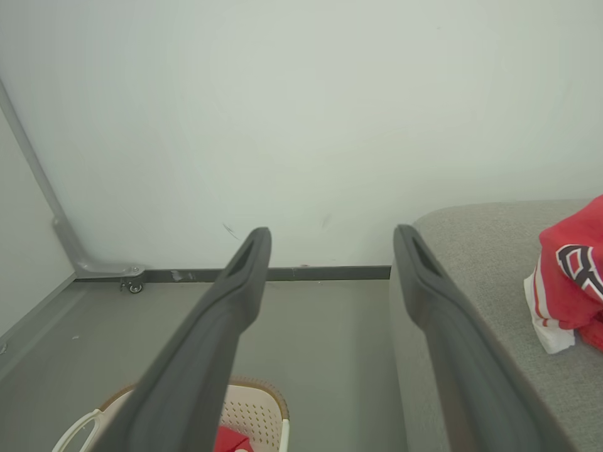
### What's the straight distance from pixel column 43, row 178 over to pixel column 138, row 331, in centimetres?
My estimate is 48.5 cm.

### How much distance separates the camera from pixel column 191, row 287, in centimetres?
It's roughly 95.1 cm from the lens.

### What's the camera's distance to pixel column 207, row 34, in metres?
The depth is 0.650 m.

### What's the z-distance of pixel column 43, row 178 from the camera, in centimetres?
It's 86.4 cm away.

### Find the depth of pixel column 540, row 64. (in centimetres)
I'd say 56.6 cm.

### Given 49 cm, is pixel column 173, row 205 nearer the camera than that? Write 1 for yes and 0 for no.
0

